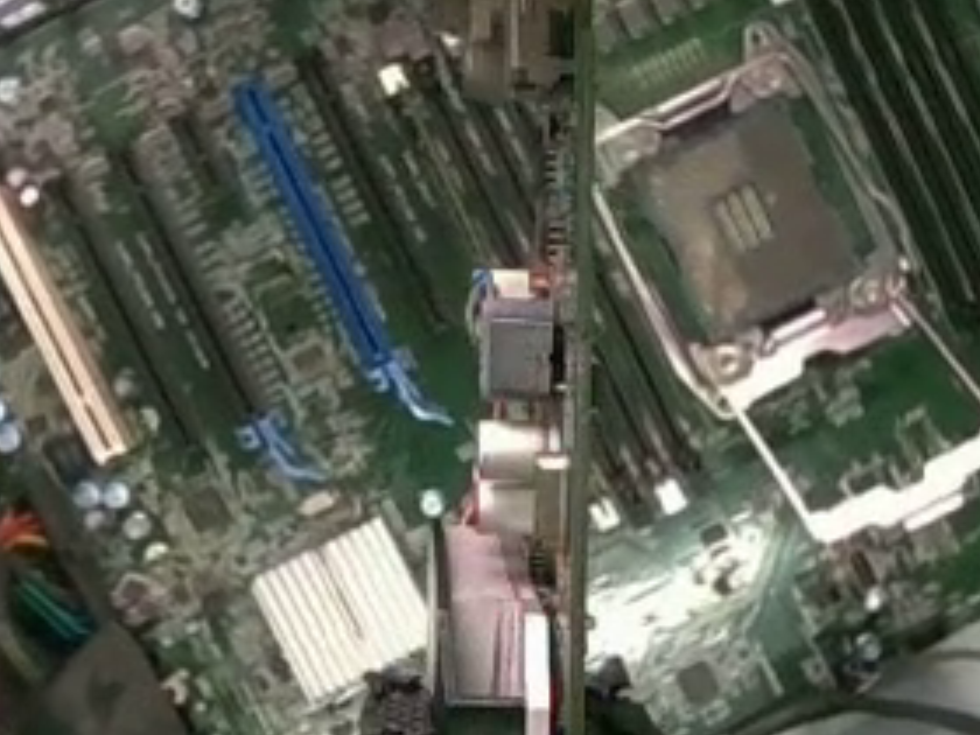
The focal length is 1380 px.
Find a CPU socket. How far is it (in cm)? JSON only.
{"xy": [743, 215], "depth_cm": 41.0}
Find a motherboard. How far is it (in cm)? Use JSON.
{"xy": [201, 222], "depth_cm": 40.8}
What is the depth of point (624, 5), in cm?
40.5
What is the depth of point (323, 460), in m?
0.41
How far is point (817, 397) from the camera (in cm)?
41.3
